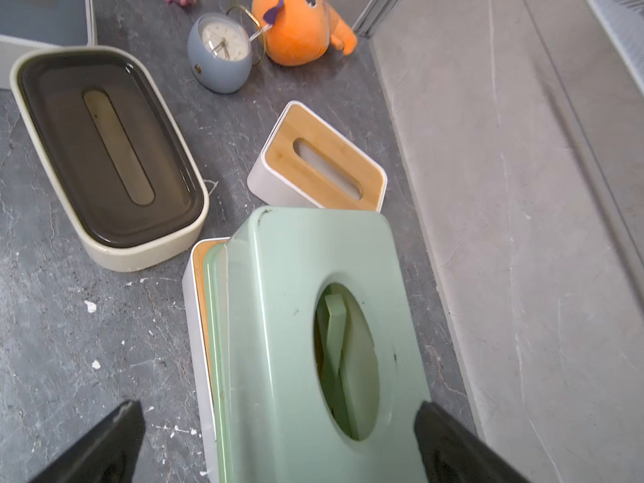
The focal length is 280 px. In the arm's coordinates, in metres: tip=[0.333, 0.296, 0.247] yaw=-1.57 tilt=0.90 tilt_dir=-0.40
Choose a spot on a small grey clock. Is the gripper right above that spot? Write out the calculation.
Small grey clock: at (219, 48)
Spot straight below the gripper: (184, 378)
Error right in the picture ≈ -0.010 m (measured parallel to the ground, though from here the point appears right of the landing spot)
Error up in the picture ≈ 0.377 m
Picture right, in the arm's axes = (cos(yaw), sin(yaw)) = (cos(-1.57), sin(-1.57)) = (0.001, -1.000)
Picture up, in the arm's axes = (-sin(yaw), cos(yaw)) = (1.000, 0.001)
Move = error right × picture right + error up × picture up = -0.010 × (0.001, -1.000) + 0.377 × (1.000, 0.001) = (0.377, 0.010) m
Goal = tip + move = (0.333, 0.296) + (0.377, 0.010) = (0.710, 0.306) m
Length of the move = √(0.377² + 0.010²) = 0.377 m
Lined up (within 0.02 m)? 0.377 ≥ 0.02, so no
